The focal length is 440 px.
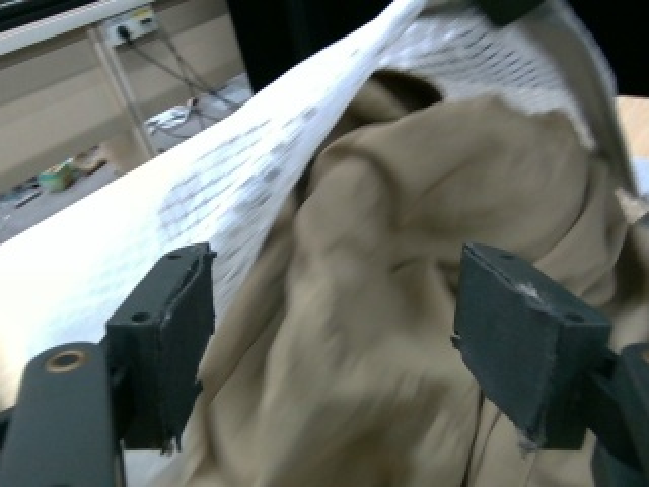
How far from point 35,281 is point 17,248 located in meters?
0.08

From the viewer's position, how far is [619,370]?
6.5cm

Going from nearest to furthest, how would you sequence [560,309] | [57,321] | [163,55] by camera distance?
1. [560,309]
2. [57,321]
3. [163,55]

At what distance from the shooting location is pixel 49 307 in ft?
1.06

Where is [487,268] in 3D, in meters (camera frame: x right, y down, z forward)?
(0.033, 0.005, 0.091)

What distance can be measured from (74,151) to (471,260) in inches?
65.48

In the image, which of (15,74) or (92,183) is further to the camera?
(92,183)

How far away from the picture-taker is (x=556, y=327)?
7.0cm

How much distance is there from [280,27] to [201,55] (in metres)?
0.45

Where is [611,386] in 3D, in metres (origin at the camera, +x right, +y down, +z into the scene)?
(0.042, 0.021, 0.066)

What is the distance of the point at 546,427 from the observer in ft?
0.24

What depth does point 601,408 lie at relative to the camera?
66mm

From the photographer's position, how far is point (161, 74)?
155.7 cm

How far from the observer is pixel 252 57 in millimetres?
1452

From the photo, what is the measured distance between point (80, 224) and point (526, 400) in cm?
43.6

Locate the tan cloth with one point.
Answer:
[398, 252]

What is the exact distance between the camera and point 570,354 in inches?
2.76

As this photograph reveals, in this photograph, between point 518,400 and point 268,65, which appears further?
point 268,65
